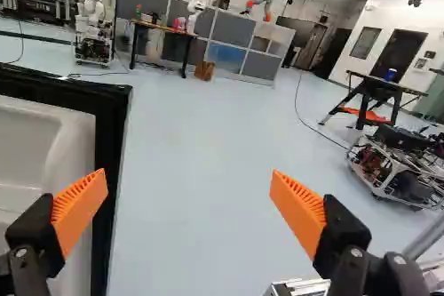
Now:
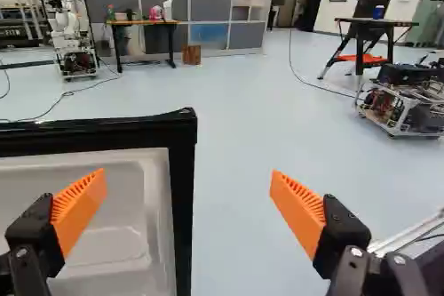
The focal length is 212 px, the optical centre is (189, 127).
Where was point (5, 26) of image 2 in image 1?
out of view
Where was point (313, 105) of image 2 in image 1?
[306, 146]
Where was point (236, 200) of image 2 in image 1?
[200, 217]
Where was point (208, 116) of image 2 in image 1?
[201, 130]
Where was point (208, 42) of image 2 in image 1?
[223, 62]
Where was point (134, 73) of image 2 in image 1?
[144, 73]
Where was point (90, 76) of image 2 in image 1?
[101, 64]
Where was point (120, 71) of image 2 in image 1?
[131, 68]
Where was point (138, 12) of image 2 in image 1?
[164, 18]
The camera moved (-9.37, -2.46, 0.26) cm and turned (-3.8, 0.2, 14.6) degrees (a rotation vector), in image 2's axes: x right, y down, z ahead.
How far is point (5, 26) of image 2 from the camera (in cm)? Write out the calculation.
Same point in image 1: out of view, so can't triangulate
Depth: about 464.8 cm
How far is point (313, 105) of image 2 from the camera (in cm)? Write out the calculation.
Same point in image 1: (306, 146)
Lens distortion: small
Corrected for the turn = (306, 146) rotated by (3.8, -0.2, -14.6) degrees = (304, 102)
Parallax in x = 304 - 313 = -9 px, too small to triangulate
Depth: about 232.0 cm
